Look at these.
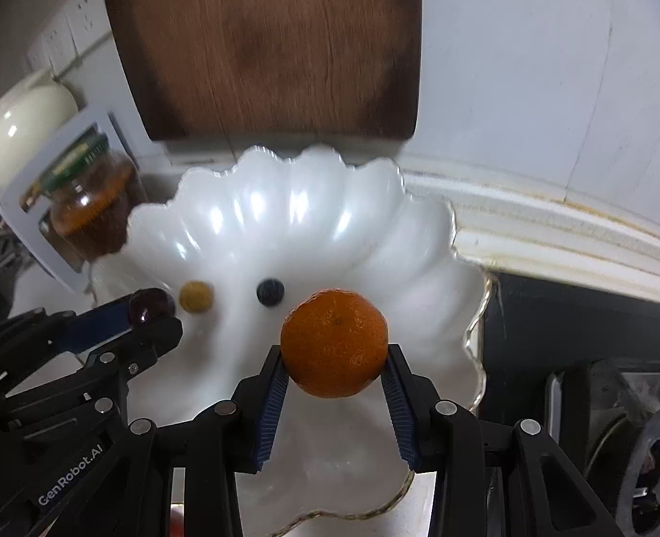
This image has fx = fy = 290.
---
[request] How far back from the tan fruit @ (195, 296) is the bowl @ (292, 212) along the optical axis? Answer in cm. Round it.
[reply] about 5 centimeters
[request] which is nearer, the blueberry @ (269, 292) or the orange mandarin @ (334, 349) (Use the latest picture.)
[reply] the orange mandarin
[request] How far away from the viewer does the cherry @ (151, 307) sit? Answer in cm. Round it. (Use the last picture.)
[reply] about 13 centimeters
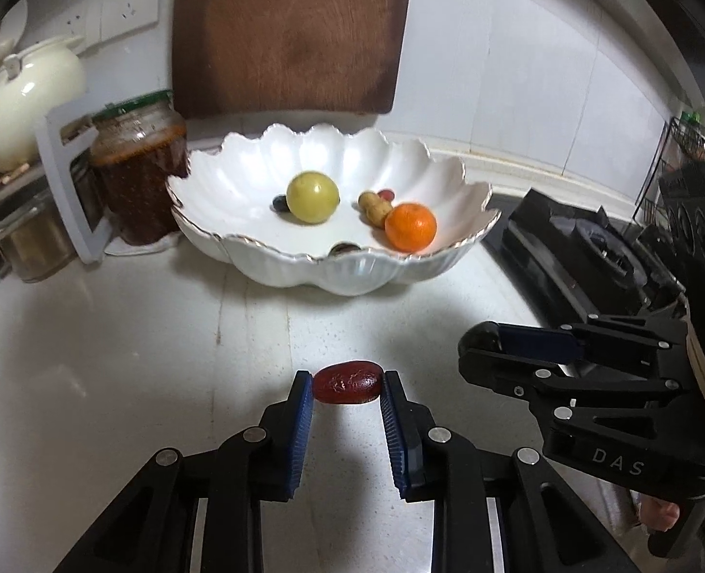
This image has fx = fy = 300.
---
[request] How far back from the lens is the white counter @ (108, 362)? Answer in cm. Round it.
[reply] about 15 centimeters
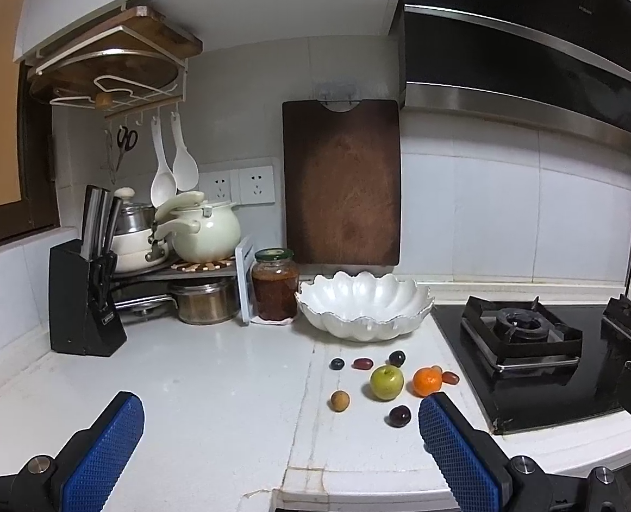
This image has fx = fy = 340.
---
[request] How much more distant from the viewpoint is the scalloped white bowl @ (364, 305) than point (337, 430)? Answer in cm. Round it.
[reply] about 39 centimeters
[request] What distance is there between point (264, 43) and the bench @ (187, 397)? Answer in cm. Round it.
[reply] about 80 centimeters
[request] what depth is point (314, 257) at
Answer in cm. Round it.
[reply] about 80 centimeters
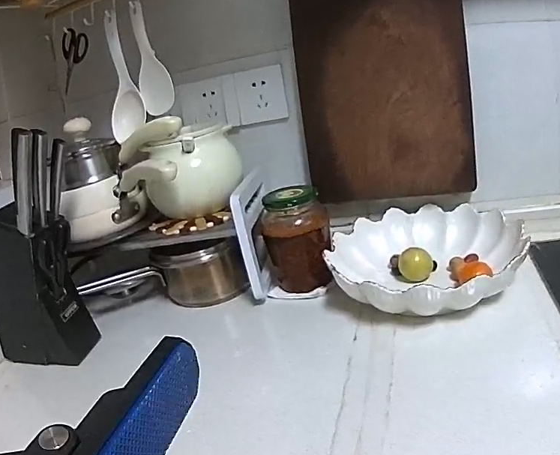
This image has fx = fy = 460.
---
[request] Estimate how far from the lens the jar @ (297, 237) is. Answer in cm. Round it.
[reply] about 65 centimeters
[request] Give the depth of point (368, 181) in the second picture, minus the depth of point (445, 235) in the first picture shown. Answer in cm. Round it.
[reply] 17 centimeters
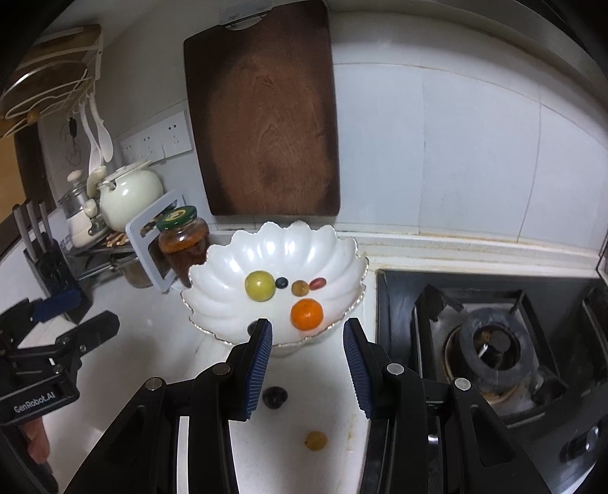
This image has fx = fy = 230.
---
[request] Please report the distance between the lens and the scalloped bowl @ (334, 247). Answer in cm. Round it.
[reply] about 42 centimeters
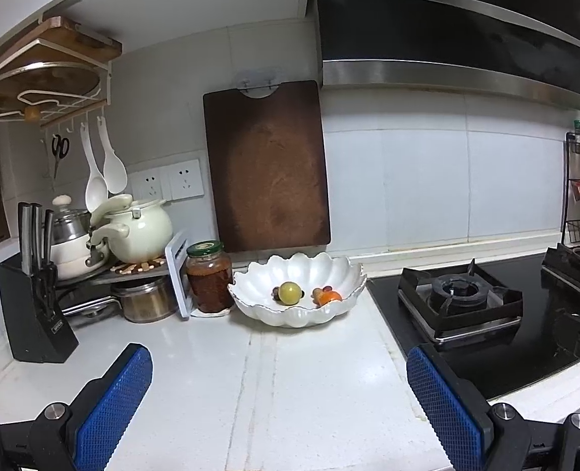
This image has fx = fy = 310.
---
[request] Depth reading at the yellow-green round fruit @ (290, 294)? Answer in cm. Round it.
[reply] about 63 centimeters
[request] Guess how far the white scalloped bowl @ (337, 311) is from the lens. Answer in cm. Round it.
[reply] about 54 centimeters
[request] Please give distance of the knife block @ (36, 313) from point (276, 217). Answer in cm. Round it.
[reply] about 57 centimeters
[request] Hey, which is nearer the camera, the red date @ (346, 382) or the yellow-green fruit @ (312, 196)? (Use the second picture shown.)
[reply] the red date
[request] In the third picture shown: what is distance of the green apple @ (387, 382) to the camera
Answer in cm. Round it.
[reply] about 42 centimeters
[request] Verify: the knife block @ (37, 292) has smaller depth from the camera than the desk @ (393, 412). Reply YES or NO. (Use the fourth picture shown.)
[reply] NO
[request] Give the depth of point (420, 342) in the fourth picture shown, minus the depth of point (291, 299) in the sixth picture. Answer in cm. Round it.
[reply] -12 centimeters
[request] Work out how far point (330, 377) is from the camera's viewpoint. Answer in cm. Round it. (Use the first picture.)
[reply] about 10 centimeters
